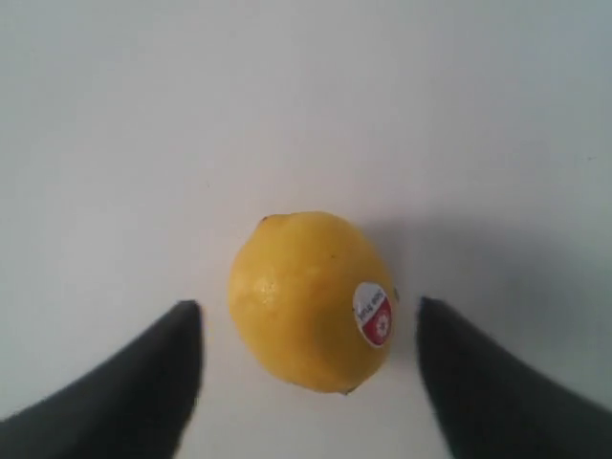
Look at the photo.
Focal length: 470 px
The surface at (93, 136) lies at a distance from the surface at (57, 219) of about 3.9 cm.
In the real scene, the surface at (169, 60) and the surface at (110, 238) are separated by 8.4 cm, point to point.
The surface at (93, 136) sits 20.8 cm from the camera.
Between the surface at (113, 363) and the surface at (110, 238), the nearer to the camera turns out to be the surface at (113, 363).
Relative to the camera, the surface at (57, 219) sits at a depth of 20.2 cm.
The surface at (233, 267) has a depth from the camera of 17.7 cm.
